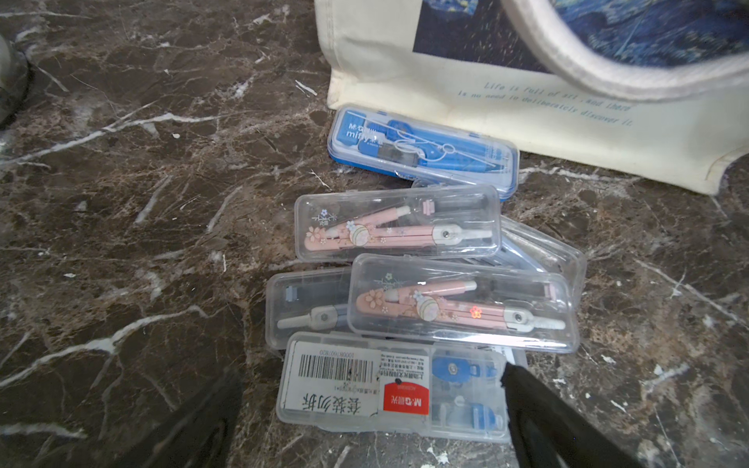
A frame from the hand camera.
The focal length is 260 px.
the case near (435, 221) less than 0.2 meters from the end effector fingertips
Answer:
yes
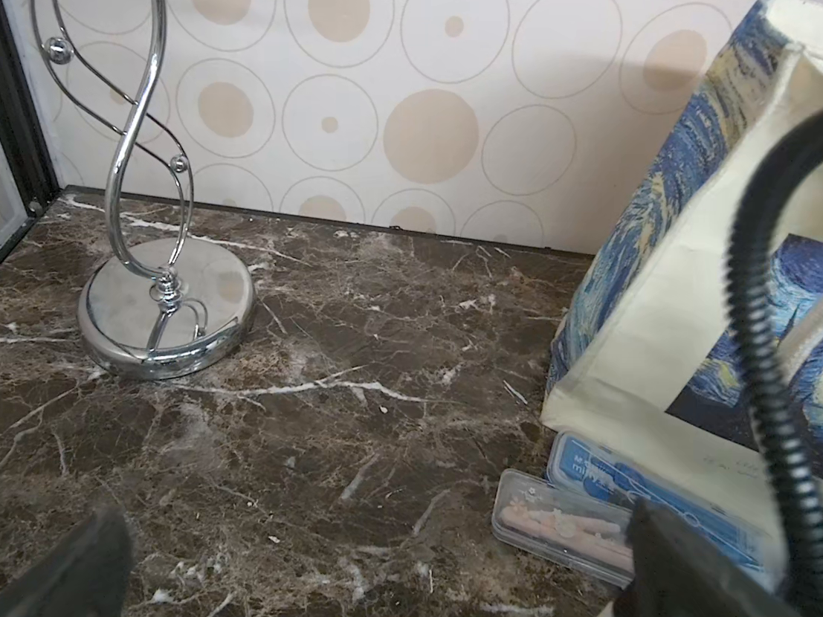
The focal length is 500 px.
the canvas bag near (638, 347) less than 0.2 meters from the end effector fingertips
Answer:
no
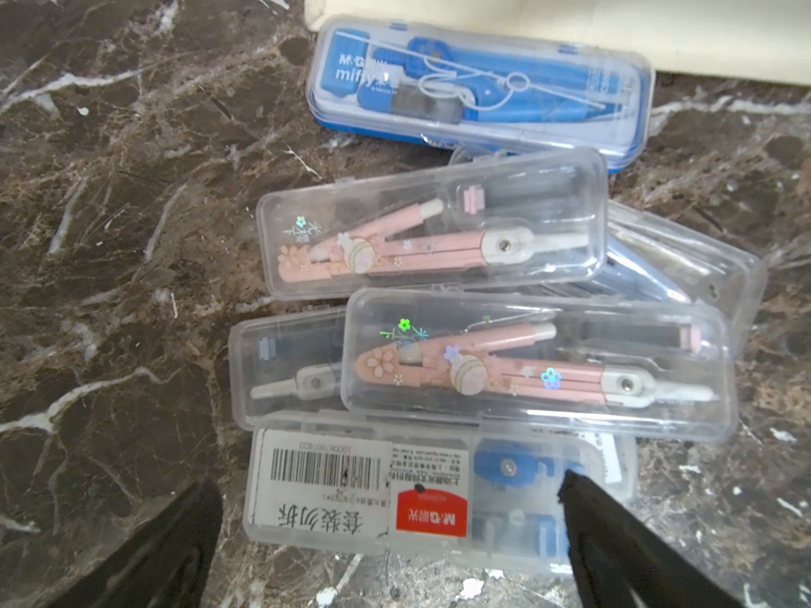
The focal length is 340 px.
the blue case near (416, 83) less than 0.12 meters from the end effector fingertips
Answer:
no
